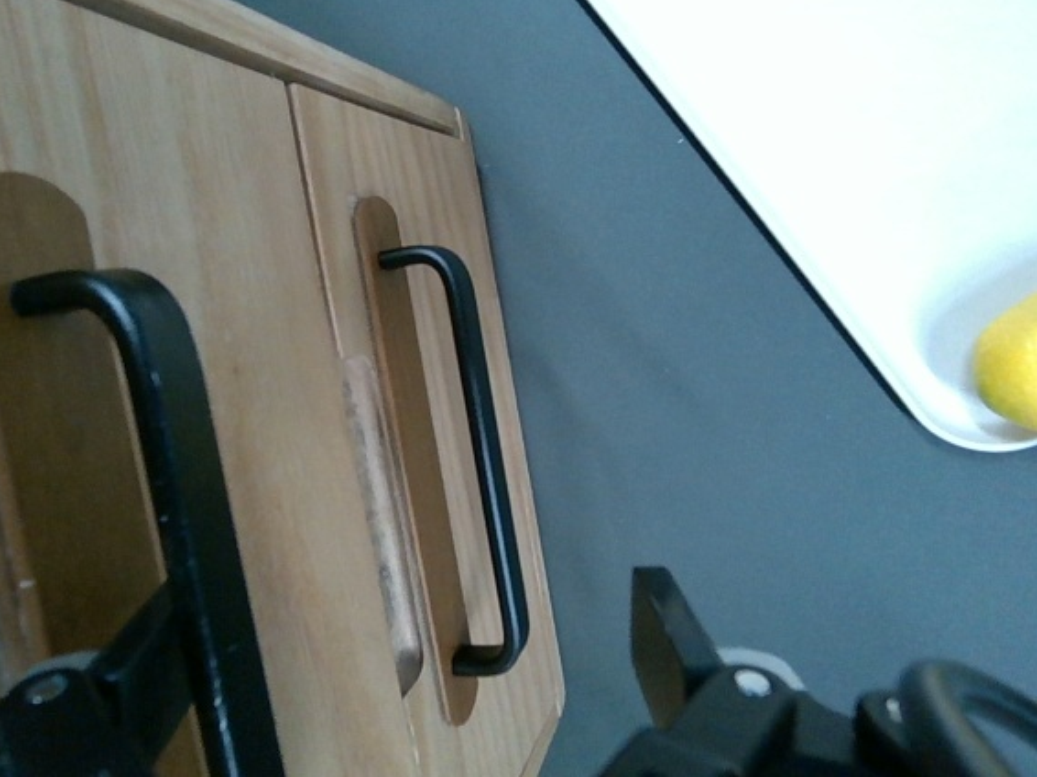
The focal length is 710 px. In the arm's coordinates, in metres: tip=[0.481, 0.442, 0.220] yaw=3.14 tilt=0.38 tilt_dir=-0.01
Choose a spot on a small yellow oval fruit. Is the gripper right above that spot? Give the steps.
Small yellow oval fruit: pixel (1008, 345)
Spot straight below the gripper: (615, 382)
Gap right in the image ≈ 0.160 m
Gap up in the image ≈ 0.030 m
Image right, in the arm's axes = (cos(yaw), sin(yaw)) = (cos(3.14), sin(3.14)) = (-1.000, 0.002)
Image up, in the arm's axes = (-sin(yaw), cos(yaw)) = (-0.002, -1.000)
Move = gap right × image right + gap up × image up = 0.160 × (-1.000, 0.002) + 0.030 × (-0.002, -1.000) = (-0.160, -0.030) m
Target = tip + move = (0.481, 0.442) + (-0.160, -0.030) = (0.321, 0.412) m
Distance to move = √((-0.160)² + (-0.030)²) = 0.163 m
Lined up (within 0.02 m)? 0.163 ≥ 0.02, so no
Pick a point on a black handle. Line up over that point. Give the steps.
Black handle: pixel (471, 658)
Spot straight below the gripper: (615, 382)
Gap right in the image ≈ -0.032 m
Gap up in the image ≈ -0.087 m
Image right, in the arm's axes = (cos(yaw), sin(yaw)) = (cos(3.14), sin(3.14)) = (-1.000, 0.002)
Image up, in the arm's axes = (-sin(yaw), cos(yaw)) = (-0.002, -1.000)
Move = gap right × image right + gap up × image up = -0.032 × (-1.000, 0.002) + (-0.087) × (-0.002, -1.000) = (0.032, 0.087) m
Target = tip + move = (0.481, 0.442) + (0.032, 0.087) = (0.513, 0.529) m
Distance to move = √(0.032² + 0.087²) = 0.093 m
Lined up to begin with (within 0.02 m)? 0.093 ≥ 0.02, so no
